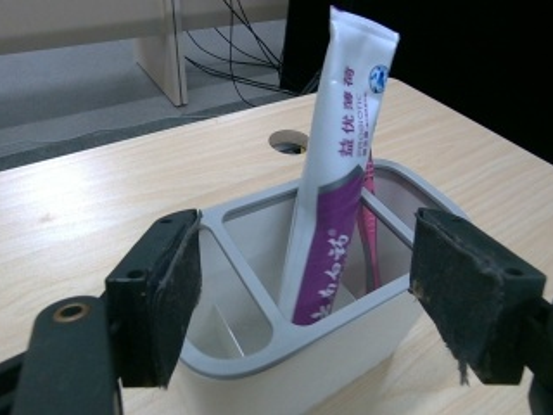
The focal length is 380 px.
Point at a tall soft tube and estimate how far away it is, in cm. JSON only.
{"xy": [363, 42], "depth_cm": 15.7}
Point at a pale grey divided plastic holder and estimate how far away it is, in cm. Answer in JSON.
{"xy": [268, 365], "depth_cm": 12.4}
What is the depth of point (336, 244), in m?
0.181
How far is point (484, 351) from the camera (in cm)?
7.1
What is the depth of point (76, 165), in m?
0.365
